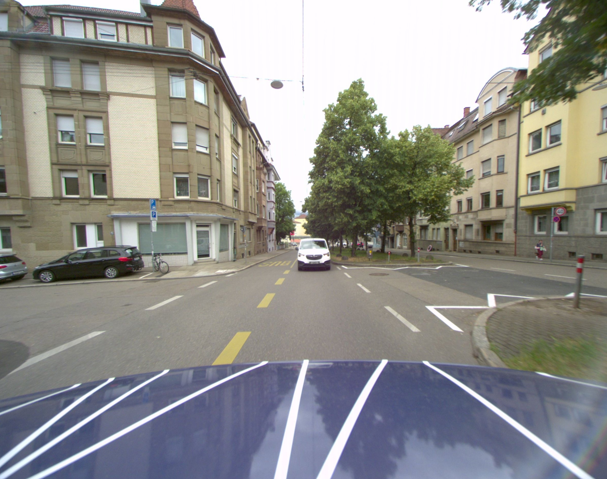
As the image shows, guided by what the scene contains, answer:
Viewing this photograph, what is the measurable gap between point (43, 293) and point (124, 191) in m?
7.24

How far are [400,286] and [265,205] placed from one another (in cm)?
2536

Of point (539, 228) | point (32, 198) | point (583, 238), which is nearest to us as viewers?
point (32, 198)

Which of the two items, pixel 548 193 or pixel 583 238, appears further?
pixel 548 193

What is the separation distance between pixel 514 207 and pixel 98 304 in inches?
1142

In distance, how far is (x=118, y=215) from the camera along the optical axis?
584 inches

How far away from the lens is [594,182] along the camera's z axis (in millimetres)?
14793

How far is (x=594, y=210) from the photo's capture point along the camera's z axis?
48.3ft

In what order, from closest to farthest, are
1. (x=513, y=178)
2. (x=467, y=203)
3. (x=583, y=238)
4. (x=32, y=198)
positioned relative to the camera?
(x=32, y=198), (x=583, y=238), (x=513, y=178), (x=467, y=203)

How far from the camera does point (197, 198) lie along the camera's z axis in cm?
1553

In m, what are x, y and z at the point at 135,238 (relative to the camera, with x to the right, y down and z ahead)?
(-10.73, -0.04, 15.03)

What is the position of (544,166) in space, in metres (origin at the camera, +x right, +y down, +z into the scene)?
(18.00, -5.48, 17.26)

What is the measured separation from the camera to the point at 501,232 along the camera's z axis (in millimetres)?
22145

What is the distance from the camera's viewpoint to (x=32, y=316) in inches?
255

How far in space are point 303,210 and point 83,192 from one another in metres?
27.6

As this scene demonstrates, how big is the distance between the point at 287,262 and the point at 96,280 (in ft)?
39.8

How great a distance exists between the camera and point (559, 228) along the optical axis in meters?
19.3

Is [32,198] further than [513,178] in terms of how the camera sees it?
No

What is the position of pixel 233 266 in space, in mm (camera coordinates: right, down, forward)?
(-4995, 1891, 16597)

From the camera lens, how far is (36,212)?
14.2 metres

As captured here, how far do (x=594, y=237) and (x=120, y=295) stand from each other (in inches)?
1047

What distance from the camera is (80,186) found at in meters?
17.3

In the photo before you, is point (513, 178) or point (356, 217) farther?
point (513, 178)
